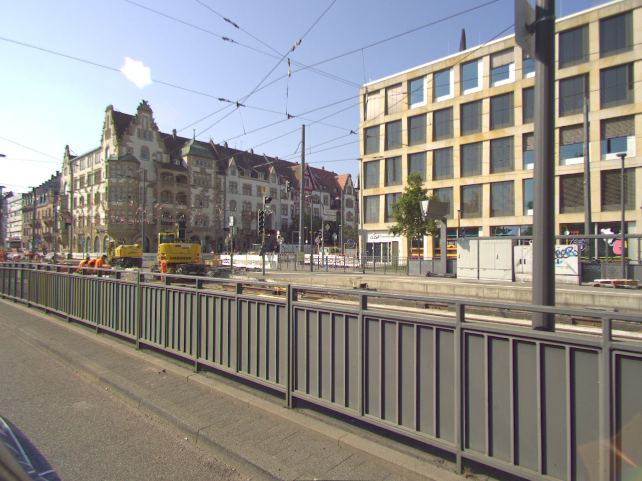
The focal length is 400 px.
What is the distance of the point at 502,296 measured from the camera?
40.4 ft

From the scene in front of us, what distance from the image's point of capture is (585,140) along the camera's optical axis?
2553cm

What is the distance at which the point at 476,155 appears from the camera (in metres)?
35.7

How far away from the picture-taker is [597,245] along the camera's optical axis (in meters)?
29.3

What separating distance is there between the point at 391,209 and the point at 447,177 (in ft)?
29.0

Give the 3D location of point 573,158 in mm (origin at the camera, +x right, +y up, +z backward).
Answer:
(19494, 6139, -30367)

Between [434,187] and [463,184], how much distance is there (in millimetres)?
2832

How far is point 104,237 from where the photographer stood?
66.9 metres

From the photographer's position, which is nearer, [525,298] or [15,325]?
[15,325]

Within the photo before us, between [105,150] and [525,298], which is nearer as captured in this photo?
[525,298]

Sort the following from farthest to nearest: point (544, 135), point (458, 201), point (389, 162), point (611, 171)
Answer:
point (389, 162)
point (458, 201)
point (611, 171)
point (544, 135)

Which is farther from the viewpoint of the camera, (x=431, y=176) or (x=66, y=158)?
(x=66, y=158)

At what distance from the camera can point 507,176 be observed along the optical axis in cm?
3344

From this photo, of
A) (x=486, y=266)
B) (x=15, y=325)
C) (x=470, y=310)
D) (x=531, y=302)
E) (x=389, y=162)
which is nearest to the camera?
(x=15, y=325)

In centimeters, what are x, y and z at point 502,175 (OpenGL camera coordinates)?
(1551, 537, -3377)

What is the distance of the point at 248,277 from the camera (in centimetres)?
2344

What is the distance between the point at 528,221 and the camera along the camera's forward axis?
32233mm

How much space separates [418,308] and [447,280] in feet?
19.3

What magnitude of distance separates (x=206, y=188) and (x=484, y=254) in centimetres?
6309

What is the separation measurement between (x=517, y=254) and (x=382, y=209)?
26435 millimetres

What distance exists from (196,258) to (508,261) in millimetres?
18214

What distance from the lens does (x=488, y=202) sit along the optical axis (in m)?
34.6

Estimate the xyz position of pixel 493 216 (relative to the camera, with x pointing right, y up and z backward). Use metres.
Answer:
(15.07, 2.01, -34.45)
